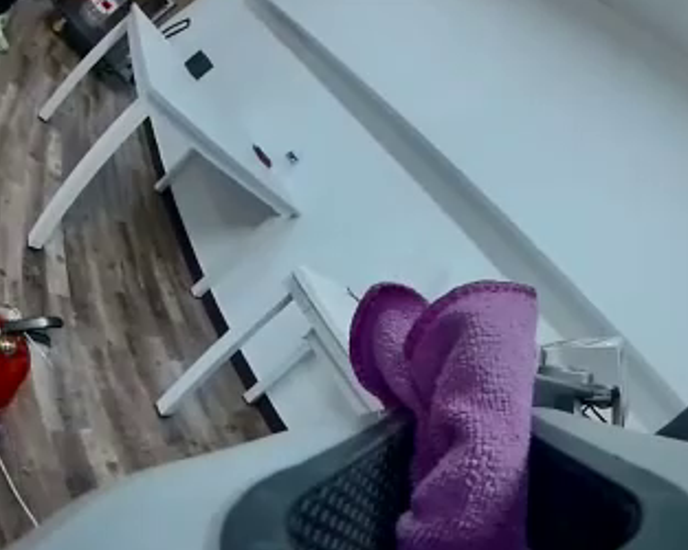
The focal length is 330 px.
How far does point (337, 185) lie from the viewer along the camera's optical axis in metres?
1.750

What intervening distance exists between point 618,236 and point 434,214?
0.837 metres

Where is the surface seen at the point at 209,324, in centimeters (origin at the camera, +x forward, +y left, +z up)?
(181.6, 71.1, -26.0)

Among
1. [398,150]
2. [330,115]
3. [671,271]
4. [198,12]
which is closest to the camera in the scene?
[671,271]

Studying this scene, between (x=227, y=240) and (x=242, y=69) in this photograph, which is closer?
(x=227, y=240)

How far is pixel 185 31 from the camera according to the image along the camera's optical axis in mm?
2954

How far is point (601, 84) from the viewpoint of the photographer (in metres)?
1.175

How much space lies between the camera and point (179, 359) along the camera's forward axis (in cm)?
144.5

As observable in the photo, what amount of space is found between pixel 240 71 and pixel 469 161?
6.521 feet

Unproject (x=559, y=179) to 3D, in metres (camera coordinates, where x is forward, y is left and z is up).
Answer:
(1.181, -0.900, 0.414)

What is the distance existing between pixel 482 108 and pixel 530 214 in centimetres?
61.2

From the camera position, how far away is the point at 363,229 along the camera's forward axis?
1.626 meters

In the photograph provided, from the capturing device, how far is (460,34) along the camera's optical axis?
5.137 feet

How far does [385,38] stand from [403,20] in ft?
0.619

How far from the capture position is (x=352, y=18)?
1912 millimetres

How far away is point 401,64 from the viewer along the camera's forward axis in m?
1.651

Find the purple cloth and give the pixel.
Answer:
(460, 443)

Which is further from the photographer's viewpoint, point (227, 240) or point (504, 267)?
point (227, 240)
